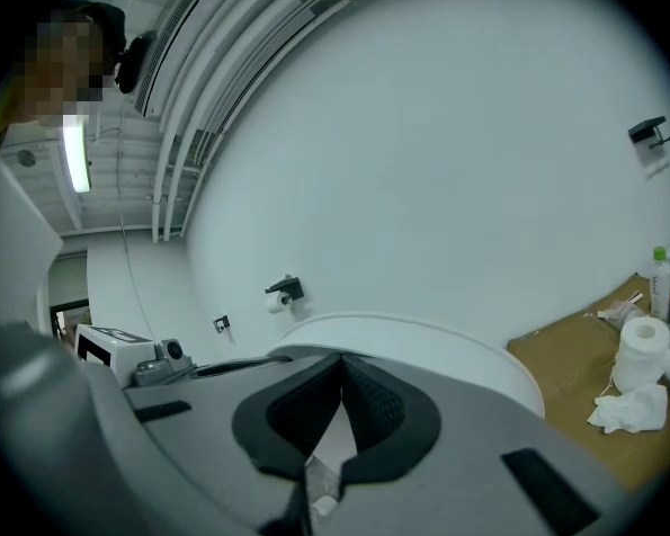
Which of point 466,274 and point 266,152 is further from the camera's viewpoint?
point 266,152

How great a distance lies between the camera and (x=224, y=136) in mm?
1171

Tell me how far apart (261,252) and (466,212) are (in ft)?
3.189

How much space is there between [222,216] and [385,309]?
1.404 metres

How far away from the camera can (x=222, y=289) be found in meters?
1.372

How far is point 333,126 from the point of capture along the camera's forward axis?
1.945ft

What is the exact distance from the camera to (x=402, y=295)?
536mm

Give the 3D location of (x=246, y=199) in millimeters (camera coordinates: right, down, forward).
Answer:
(-578, -441, 995)

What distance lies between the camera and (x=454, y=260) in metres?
0.434

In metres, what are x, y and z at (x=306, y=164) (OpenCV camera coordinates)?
(-0.129, -0.462, 0.693)

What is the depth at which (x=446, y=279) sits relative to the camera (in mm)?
453

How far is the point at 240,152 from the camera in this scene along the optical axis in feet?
3.318

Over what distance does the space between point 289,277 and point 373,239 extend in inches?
16.81

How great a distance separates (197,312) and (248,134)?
7.476 feet

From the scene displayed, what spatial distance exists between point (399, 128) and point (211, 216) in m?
1.670

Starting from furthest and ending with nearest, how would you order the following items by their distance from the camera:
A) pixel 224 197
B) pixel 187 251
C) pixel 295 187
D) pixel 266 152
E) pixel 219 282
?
1. pixel 187 251
2. pixel 219 282
3. pixel 224 197
4. pixel 266 152
5. pixel 295 187

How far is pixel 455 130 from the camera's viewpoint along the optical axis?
1.199ft

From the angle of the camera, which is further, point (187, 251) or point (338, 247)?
point (187, 251)

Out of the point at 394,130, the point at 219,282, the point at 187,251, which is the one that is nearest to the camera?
the point at 394,130

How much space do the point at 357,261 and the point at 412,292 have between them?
221 mm

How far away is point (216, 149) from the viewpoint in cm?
123.2

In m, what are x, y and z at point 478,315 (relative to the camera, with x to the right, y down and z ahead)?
(0.427, 0.143, 0.404)

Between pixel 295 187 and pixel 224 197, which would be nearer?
pixel 295 187
